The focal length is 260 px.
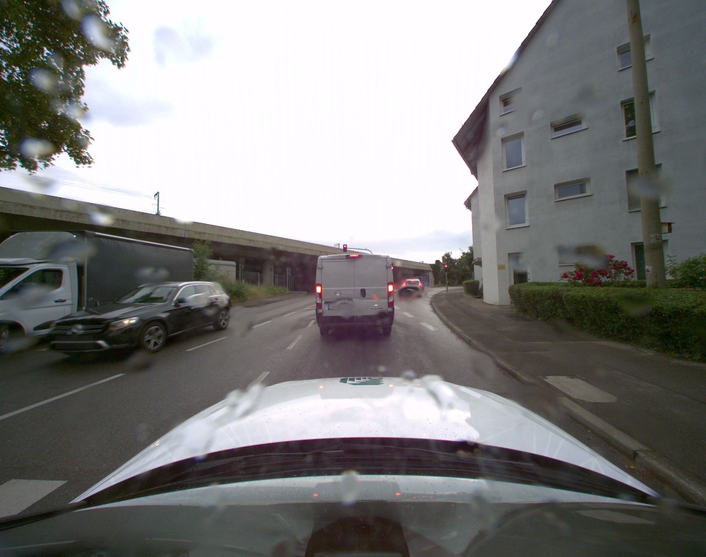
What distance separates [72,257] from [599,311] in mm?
13839

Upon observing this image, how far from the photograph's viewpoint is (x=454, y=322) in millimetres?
8533

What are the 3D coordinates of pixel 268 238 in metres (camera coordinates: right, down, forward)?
(-11.44, -4.81, 33.77)

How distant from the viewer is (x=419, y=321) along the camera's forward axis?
9559mm

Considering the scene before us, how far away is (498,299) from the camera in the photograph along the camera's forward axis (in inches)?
485

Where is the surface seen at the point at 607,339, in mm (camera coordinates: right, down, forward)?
(5264, 1304, 5576)

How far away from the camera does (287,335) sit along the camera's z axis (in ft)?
25.1

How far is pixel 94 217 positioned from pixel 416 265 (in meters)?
56.0

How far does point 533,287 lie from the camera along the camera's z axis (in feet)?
27.9

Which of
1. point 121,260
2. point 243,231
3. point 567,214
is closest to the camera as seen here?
point 121,260

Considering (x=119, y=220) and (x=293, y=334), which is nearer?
(x=293, y=334)

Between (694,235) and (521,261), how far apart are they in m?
6.10

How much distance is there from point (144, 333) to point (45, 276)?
14.3 ft

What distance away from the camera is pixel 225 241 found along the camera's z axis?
97.1 feet

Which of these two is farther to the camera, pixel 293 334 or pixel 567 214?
pixel 567 214

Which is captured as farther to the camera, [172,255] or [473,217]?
[473,217]

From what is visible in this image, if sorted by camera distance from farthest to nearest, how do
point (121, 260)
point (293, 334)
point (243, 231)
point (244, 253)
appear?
point (244, 253)
point (243, 231)
point (121, 260)
point (293, 334)

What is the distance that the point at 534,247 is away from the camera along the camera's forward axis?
11.5m

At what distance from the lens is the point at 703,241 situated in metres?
8.77

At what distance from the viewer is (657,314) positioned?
446 cm

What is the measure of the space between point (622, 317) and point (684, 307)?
1.24 metres

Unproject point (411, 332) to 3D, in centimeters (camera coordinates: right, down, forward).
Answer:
(160, 162, 783)

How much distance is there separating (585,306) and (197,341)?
9609 millimetres
